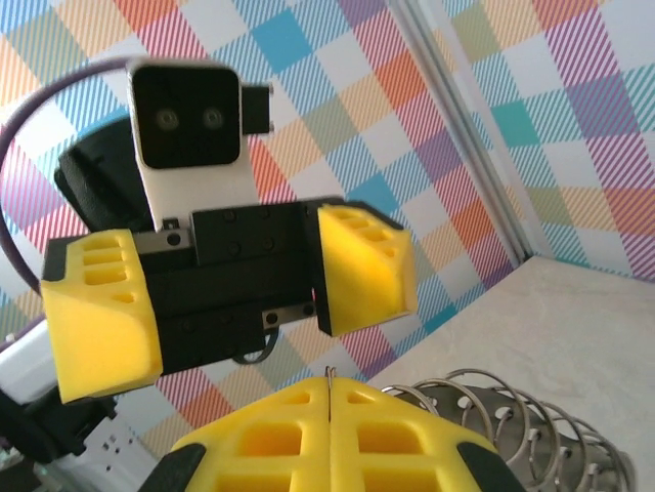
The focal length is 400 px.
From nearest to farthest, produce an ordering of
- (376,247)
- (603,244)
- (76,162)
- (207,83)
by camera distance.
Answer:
(376,247) < (207,83) < (76,162) < (603,244)

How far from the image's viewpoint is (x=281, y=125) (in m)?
0.766

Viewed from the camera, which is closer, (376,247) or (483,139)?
(376,247)

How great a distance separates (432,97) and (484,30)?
179mm

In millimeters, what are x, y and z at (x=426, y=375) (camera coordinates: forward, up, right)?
(743, -237, 192)

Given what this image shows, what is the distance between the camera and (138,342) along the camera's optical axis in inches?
3.79

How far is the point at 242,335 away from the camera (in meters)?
0.183

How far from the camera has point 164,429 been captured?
0.795m

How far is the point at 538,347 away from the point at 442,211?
0.343 meters

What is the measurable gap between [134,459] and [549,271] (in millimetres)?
788

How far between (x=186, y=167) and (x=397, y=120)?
28.01 inches

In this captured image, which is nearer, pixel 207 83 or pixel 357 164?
pixel 207 83

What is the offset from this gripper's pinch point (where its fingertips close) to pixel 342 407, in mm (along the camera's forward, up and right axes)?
(-18, 5, 2)

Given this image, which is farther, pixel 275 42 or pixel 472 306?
pixel 472 306

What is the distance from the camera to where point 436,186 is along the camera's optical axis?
2.842 ft

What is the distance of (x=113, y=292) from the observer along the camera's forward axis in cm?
10.7

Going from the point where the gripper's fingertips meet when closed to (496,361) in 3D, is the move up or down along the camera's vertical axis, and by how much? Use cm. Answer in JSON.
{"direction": "down", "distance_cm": 15.8}

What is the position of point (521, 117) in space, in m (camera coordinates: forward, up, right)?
(0.708, 0.230, 0.352)

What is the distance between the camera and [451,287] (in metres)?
0.918

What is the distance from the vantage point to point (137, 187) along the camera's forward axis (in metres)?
0.227

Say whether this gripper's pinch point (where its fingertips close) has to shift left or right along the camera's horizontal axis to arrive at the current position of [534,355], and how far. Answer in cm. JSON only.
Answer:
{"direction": "right", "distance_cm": 34.2}

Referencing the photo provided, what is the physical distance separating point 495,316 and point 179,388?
637 mm

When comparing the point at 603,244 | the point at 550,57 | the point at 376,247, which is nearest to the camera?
the point at 376,247

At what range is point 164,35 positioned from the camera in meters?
0.693

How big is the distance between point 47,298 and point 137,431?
81.4cm

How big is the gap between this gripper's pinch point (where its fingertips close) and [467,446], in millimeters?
38

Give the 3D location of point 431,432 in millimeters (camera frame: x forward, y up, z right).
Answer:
(66, -30, 18)
